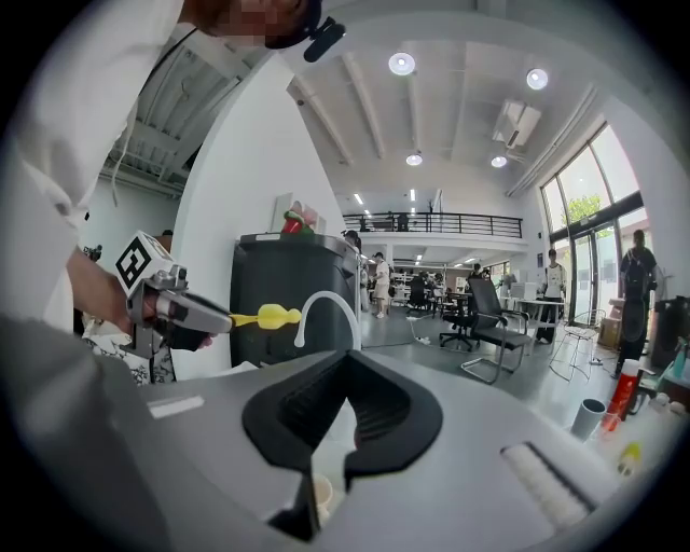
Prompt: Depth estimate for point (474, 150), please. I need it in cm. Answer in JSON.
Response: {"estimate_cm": 353.1}

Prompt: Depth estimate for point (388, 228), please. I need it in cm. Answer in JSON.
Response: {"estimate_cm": 595.5}

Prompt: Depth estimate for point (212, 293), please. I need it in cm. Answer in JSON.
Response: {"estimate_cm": 57.2}

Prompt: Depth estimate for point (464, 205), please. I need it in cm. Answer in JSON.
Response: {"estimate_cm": 463.0}

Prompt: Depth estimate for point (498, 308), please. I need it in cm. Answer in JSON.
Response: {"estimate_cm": 133.4}

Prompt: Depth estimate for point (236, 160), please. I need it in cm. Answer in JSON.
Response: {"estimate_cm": 59.0}

